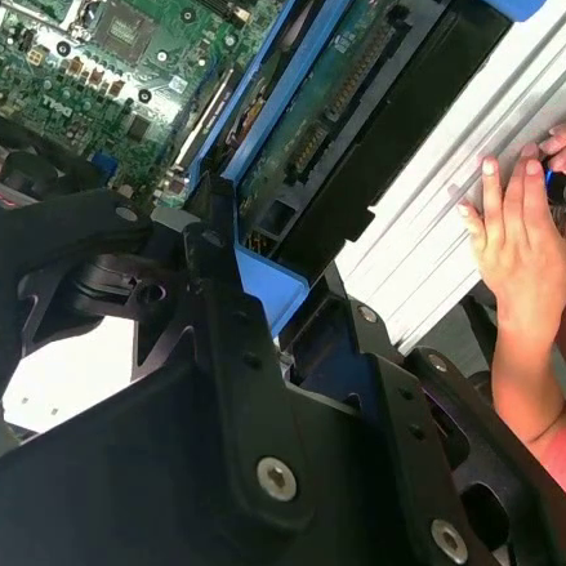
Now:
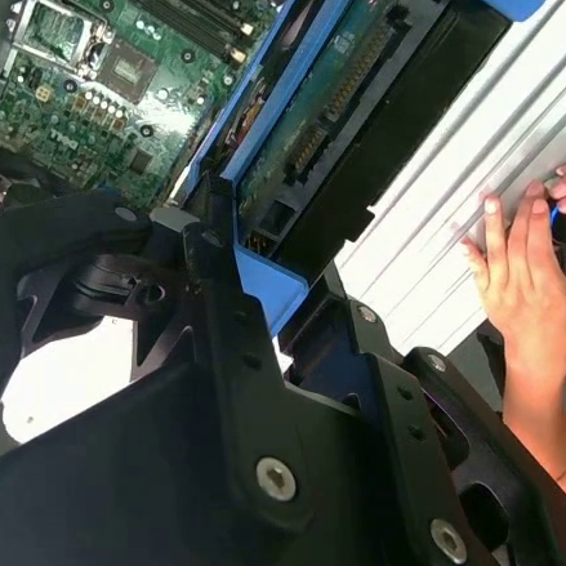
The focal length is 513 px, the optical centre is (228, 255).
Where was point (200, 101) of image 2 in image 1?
[201, 63]
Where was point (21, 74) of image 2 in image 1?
[10, 35]
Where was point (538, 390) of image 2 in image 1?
[528, 348]
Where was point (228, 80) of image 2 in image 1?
[230, 41]
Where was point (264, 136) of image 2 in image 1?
on the gripper
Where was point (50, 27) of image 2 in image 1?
out of view
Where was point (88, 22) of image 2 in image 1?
out of view
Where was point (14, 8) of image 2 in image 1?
out of view
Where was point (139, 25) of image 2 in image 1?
out of view
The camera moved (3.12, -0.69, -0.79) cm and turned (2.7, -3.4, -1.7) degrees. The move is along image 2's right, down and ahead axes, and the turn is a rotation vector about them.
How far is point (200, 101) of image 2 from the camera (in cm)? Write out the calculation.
Same point in image 1: (201, 63)
Lens distortion: small
Corrected for the turn = (201, 63) rotated by (-2.7, 3.4, 1.7) degrees = (237, 90)
Parallax in x = 237 − 200 = 37 px
Pixels from centre = 237 − 228 = 9 px
Depth = (focal length × move right − pixels from centre × move ahead) ÷ parallax = (513 × 3.12 − 9 × (-0.79)) ÷ 37 = (1600.56 − (-7.11)) ÷ 37 = 1607.67 ÷ 37 = 43.5 cm
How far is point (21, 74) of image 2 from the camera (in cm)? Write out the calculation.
Same point in image 1: (10, 35)
Lens distortion: small
Corrected for the turn = (10, 35) rotated by (-2.7, 3.4, 1.7) degrees = (55, 62)
Parallax in x = 55 − 21 = 34 px
Pixels from centre = 55 − 228 = -173 px
Depth = (focal length × move right − pixels from centre × move ahead) ÷ parallax = (513 × 3.12 − (-173) × (-0.79)) ÷ 34 = (1600.56 − 136.67) ÷ 34 = 1463.89 ÷ 34 = 43.1 cm
